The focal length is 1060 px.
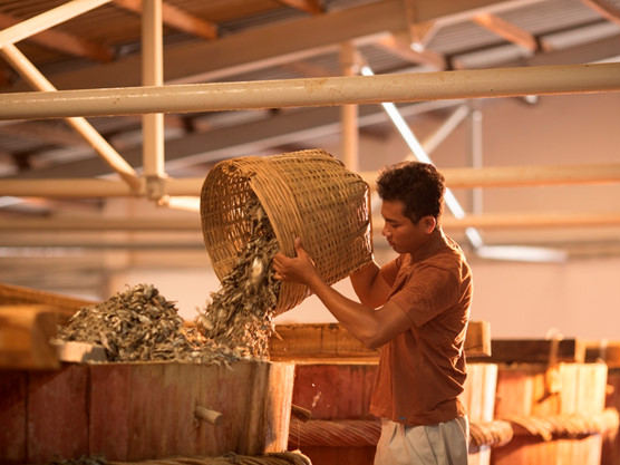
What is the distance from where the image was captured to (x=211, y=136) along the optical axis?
13.8 metres

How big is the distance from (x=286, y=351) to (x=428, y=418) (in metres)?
1.25

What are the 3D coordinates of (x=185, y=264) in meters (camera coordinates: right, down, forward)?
(-2.12, 0.55, 18.16)

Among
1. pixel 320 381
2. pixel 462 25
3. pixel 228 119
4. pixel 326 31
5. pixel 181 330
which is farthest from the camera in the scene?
pixel 228 119

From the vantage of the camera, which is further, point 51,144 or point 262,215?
point 51,144

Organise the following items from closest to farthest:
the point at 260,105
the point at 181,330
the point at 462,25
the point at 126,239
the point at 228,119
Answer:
the point at 181,330 < the point at 260,105 < the point at 462,25 < the point at 228,119 < the point at 126,239

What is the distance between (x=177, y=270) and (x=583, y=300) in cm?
688

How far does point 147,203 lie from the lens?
59.1 ft

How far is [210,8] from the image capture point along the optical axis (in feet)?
31.3

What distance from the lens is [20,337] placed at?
2.31m

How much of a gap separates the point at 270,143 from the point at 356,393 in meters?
10.2

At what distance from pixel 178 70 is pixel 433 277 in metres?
7.22

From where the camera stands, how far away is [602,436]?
6.51 meters

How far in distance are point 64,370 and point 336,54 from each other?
9188 millimetres

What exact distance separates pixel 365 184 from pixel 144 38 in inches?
165

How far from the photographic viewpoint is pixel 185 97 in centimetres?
526

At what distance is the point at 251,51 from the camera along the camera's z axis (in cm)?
999

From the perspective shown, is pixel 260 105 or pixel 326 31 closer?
pixel 260 105

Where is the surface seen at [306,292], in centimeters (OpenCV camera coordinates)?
(-1, 21, 371)

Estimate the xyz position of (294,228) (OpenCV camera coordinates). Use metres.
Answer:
(-0.05, -0.01, 3.41)

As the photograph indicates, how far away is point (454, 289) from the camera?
3409mm

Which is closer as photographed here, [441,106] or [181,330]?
[181,330]

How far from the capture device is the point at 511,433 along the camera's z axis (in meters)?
5.07
